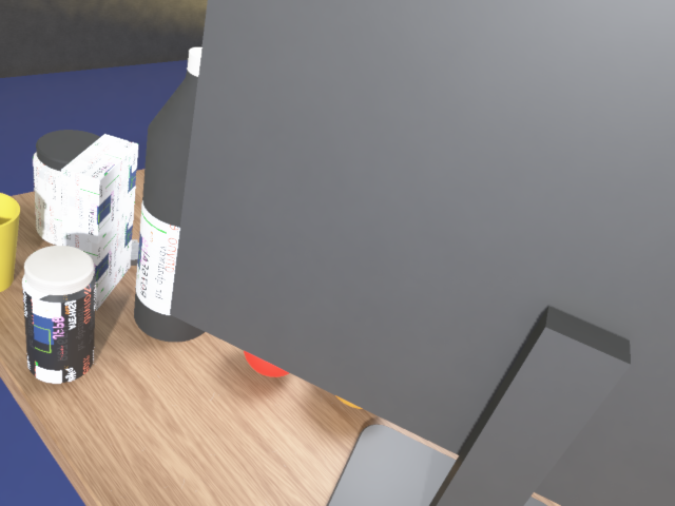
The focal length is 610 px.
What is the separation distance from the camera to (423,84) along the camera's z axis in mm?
367

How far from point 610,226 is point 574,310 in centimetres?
6.5

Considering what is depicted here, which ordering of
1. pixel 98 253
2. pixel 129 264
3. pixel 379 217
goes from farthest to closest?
pixel 129 264 > pixel 98 253 > pixel 379 217

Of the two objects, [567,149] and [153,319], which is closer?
[567,149]

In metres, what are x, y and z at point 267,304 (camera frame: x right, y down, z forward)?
(-0.057, 0.042, 0.498)

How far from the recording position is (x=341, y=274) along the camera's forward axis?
0.457 meters

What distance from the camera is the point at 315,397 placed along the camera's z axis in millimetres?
659

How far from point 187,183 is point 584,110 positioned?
0.286 metres

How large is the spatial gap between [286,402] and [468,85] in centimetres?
40.6

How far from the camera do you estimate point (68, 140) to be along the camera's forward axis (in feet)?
2.350

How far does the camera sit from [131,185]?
26.34 inches

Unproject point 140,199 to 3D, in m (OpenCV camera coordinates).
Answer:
(-0.282, -0.076, 0.871)

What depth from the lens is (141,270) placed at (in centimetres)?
63.3

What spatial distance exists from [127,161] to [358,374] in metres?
0.337

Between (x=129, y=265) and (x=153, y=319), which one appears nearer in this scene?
(x=153, y=319)

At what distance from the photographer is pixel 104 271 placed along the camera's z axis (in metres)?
0.668

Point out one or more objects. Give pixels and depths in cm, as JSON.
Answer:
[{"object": "jar", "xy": [59, 313], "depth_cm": 53.5}, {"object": "box", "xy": [101, 209], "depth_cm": 60.7}]

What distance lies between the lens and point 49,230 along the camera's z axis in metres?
0.732
